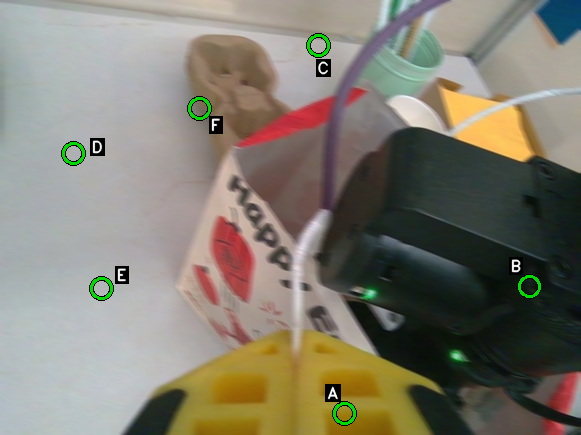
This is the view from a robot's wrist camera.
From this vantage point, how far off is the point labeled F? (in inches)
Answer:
I'd say 19.8 inches.
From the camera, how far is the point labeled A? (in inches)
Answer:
It's about 2.3 inches away.
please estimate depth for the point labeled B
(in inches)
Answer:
4.2 inches from the camera.
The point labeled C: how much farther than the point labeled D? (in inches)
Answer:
9.6 inches, approximately.
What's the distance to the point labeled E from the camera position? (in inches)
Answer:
14.2 inches or so.
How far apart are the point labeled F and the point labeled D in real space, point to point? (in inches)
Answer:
Straight line: 6.8 inches.
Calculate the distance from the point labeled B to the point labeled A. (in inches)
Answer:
Straight line: 3.2 inches.
